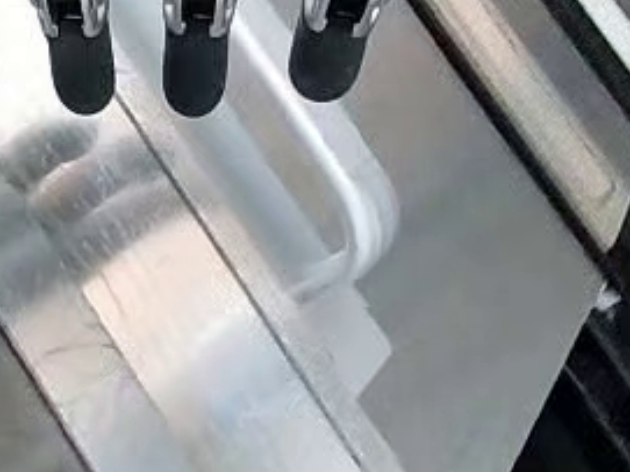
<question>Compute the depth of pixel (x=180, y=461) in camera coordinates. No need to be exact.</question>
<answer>99 millimetres</answer>
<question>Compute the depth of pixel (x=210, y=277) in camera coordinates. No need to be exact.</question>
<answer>116 millimetres</answer>
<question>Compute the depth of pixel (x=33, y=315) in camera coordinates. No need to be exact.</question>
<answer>92 millimetres</answer>
